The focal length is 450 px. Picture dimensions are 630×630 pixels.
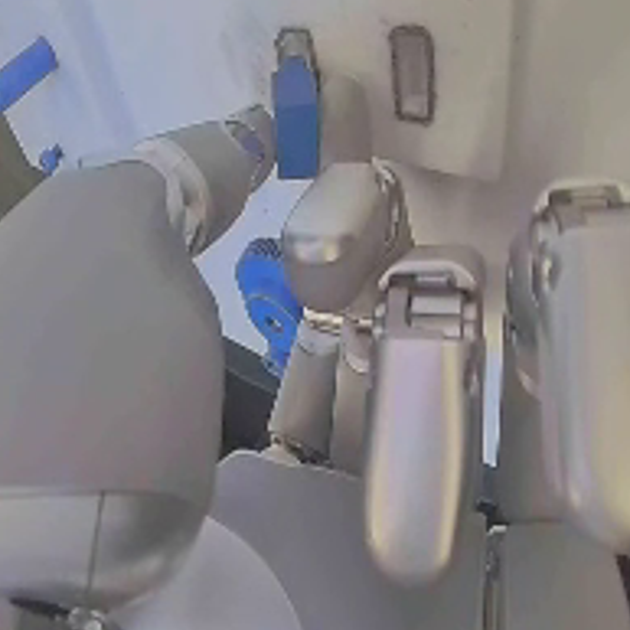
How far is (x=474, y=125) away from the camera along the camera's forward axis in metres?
0.112

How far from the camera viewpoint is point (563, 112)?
103 mm

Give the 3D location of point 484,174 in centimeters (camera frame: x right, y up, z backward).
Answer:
(5.0, 3.1, -12.1)

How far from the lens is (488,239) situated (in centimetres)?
14.5

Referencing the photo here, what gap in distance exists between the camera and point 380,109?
0.124 meters

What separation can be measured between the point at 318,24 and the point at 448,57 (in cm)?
3.8

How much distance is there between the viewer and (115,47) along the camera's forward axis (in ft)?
0.562

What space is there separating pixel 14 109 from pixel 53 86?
79mm

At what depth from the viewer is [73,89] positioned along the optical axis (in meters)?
0.194

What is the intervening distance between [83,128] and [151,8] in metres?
0.099

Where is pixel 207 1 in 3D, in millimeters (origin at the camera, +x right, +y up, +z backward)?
(-35, 85, -129)

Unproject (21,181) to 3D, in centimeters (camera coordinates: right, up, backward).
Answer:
(-31.9, 10.7, -39.8)

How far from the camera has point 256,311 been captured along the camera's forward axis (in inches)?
8.90

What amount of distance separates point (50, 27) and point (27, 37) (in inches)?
1.26

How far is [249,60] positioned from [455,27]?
72 mm

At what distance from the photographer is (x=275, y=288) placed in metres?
0.209

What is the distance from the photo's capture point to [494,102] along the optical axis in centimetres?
10.5
